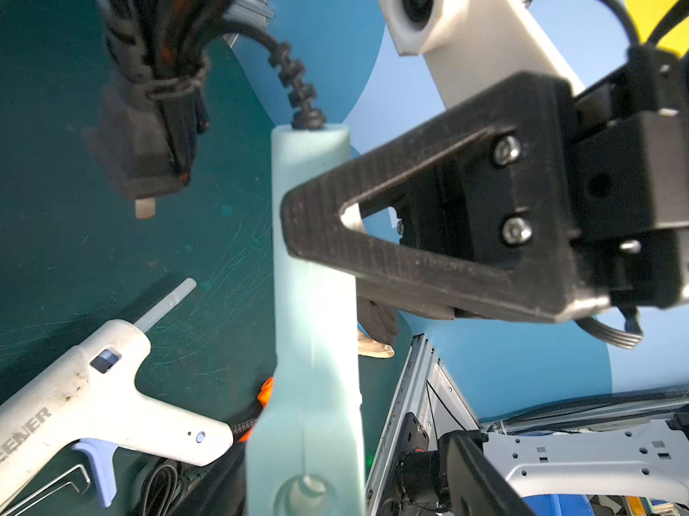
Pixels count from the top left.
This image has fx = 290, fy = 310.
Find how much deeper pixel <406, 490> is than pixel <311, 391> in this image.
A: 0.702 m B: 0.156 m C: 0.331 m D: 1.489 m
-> C
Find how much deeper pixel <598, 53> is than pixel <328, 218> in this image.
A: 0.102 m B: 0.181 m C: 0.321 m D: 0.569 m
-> C
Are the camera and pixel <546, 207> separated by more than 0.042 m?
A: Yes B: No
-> A
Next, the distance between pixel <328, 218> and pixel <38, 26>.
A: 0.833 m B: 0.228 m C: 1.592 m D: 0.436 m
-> D
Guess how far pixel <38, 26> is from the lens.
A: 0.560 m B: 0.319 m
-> B
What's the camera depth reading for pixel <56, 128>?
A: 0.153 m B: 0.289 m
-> B
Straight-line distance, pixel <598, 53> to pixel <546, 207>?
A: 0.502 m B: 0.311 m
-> A
